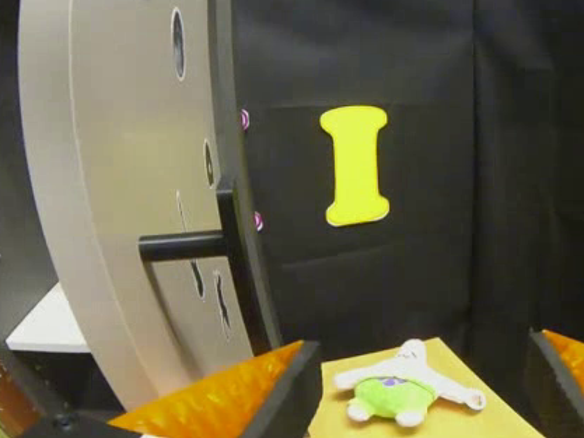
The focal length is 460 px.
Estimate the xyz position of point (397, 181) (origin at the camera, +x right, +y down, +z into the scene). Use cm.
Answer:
(27.6, -11.3, 118.5)

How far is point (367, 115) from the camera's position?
110.9cm

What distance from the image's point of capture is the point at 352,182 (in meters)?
1.16

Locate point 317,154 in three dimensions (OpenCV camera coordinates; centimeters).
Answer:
(6.0, -18.0, 111.9)

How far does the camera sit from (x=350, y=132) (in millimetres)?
1114

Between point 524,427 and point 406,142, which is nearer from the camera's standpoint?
point 524,427

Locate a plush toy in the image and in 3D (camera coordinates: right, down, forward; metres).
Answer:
(402, 389), at (0.171, 0.349, 0.741)

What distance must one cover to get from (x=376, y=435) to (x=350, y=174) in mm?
720

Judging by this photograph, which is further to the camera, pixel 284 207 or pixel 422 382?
pixel 284 207

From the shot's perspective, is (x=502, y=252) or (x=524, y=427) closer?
(x=524, y=427)

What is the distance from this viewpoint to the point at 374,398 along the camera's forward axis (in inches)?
29.48

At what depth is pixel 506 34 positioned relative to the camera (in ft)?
3.28

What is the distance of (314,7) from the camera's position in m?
0.99

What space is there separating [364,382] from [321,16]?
0.93m

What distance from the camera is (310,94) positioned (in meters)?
1.06

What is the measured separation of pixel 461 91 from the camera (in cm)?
114.3

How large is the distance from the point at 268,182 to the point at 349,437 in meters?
0.69

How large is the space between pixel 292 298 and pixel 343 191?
365mm
